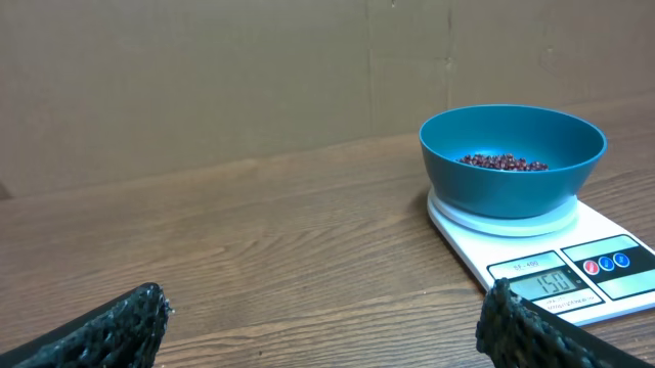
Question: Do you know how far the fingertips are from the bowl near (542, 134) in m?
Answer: 0.382

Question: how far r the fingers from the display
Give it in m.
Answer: 0.262

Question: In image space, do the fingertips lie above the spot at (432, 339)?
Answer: yes

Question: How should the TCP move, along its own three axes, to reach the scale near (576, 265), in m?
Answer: right by 0.214, then down by 0.115, then forward by 0.154

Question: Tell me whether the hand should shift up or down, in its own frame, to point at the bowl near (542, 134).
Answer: down

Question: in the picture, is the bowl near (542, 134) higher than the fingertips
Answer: yes

